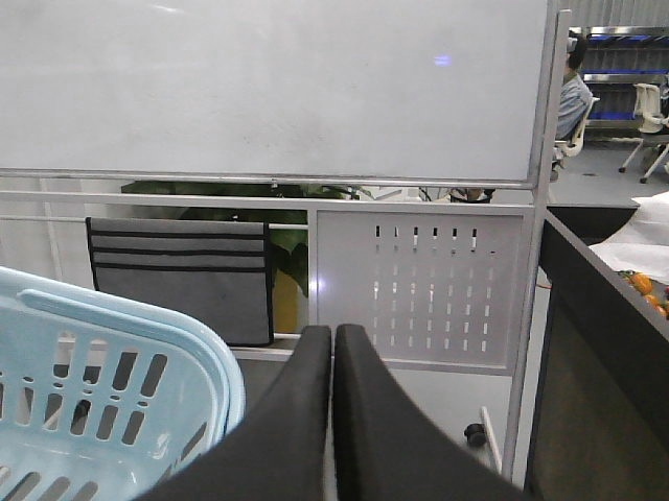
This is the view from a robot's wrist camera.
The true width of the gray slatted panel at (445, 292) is 42.9 centimetres.
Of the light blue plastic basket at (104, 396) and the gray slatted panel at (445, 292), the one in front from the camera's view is the light blue plastic basket.
